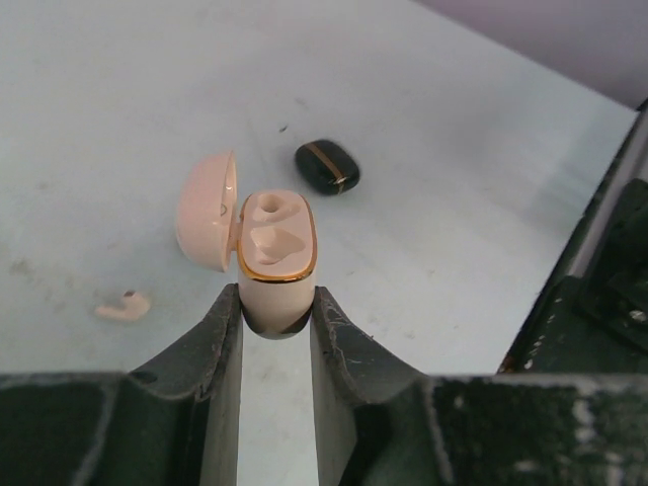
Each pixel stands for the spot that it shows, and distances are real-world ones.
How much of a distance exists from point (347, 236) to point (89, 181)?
199 millimetres

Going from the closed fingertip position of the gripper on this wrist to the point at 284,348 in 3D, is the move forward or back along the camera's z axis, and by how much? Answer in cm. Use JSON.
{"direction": "forward", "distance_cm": 11.9}

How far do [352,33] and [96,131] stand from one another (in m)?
0.335

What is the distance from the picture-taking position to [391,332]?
0.292 meters

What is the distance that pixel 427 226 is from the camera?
0.360m

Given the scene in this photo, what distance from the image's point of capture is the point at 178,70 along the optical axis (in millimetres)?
420

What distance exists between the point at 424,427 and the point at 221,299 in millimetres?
95

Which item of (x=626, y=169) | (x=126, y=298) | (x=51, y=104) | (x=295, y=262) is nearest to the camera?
(x=295, y=262)

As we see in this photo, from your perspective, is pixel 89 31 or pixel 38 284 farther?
pixel 89 31

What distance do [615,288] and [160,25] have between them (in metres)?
0.497

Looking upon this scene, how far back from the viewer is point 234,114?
15.57 inches

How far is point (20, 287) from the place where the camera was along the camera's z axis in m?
0.252

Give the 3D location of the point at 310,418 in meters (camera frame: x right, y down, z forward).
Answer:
(-0.008, 0.099, 0.246)

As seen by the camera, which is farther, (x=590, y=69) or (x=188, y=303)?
(x=590, y=69)

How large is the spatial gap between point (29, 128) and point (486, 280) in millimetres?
380

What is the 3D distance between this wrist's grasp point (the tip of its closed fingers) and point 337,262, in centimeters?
17.1

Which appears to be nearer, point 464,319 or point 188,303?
point 188,303

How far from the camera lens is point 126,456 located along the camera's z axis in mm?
41

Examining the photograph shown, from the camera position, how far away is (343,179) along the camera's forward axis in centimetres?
34.3

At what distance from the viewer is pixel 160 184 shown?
1.069 feet

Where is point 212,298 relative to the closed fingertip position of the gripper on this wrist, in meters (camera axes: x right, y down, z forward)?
(-0.058, 0.018, 0.129)

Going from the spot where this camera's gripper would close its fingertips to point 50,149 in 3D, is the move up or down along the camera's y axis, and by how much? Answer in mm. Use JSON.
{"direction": "up", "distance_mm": 92}

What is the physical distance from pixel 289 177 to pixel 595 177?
312 mm

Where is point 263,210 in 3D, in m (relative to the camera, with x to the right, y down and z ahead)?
(-0.021, -0.011, 0.147)

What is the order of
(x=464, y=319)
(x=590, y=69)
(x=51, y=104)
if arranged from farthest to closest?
(x=590, y=69) > (x=51, y=104) > (x=464, y=319)

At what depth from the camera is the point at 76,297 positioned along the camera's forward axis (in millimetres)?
256

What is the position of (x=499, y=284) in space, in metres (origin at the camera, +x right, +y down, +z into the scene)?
(0.131, 0.031, 0.339)
